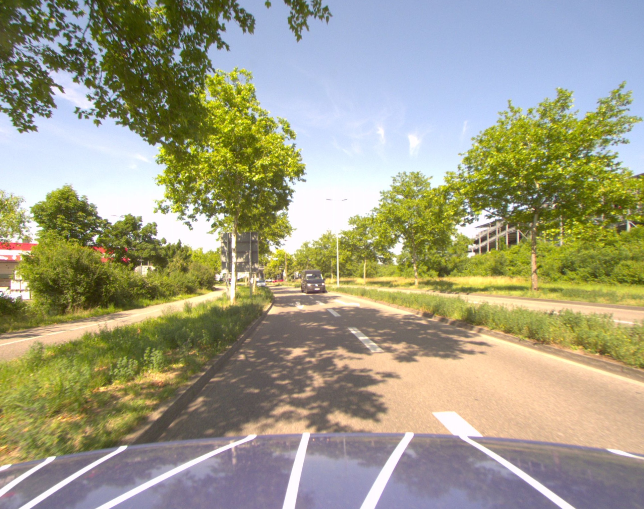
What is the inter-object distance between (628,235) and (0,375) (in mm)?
47278

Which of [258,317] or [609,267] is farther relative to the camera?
[609,267]

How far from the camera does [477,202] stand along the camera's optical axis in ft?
63.0

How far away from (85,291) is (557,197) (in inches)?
1094

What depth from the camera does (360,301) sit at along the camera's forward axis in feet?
64.1

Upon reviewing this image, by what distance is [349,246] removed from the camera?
2005 inches

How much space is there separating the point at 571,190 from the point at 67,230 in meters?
33.6

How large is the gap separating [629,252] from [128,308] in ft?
134

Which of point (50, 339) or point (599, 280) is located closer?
point (50, 339)

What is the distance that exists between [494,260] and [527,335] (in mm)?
47709

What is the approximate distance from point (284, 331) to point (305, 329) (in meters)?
0.69

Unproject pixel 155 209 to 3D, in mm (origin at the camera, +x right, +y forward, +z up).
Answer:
(-9058, 16410, 2396)

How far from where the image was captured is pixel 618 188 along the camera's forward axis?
49.4 ft

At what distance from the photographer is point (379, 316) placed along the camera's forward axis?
12.6m

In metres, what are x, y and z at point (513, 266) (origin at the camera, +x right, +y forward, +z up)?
(27.13, 44.73, -1.89)

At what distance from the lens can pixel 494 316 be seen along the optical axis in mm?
7895

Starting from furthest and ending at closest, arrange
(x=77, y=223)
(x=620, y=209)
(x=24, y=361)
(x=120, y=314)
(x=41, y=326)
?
1. (x=77, y=223)
2. (x=620, y=209)
3. (x=120, y=314)
4. (x=41, y=326)
5. (x=24, y=361)

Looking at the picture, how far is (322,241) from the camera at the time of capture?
65.6 metres

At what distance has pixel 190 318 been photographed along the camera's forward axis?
36.5 ft

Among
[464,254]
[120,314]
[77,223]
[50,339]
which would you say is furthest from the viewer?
[464,254]

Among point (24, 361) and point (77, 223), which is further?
point (77, 223)

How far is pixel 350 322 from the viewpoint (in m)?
11.0

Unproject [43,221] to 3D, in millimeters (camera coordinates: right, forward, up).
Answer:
(-21407, 22685, 2519)
